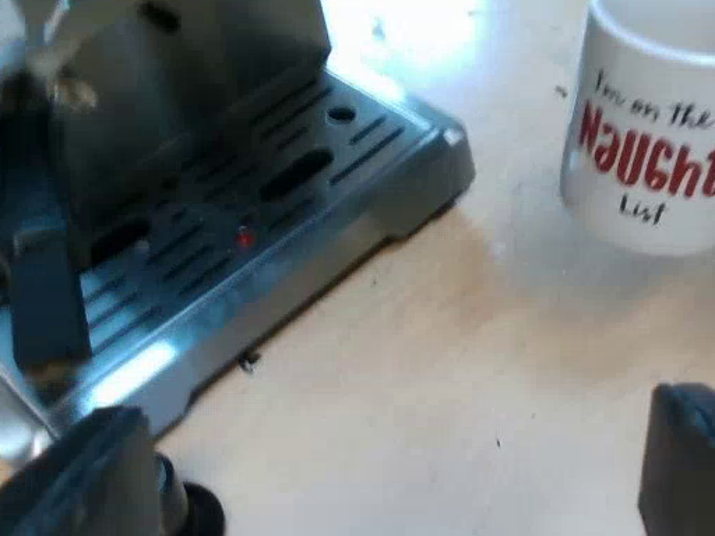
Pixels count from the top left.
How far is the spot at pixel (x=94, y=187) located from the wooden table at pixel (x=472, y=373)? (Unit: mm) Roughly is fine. ~242 mm
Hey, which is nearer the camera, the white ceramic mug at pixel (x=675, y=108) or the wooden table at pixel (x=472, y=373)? the white ceramic mug
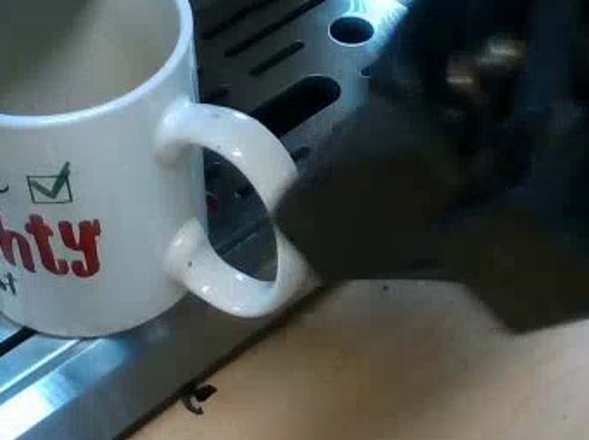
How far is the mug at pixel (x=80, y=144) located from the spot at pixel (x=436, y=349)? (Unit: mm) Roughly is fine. ~186 mm
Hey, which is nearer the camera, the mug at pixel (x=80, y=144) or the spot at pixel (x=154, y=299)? the mug at pixel (x=80, y=144)
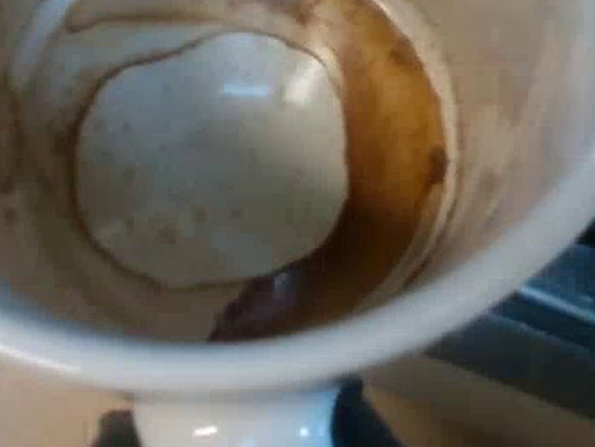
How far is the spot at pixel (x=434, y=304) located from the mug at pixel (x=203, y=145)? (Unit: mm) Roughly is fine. ~87 mm
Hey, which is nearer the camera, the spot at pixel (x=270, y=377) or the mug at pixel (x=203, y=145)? the spot at pixel (x=270, y=377)
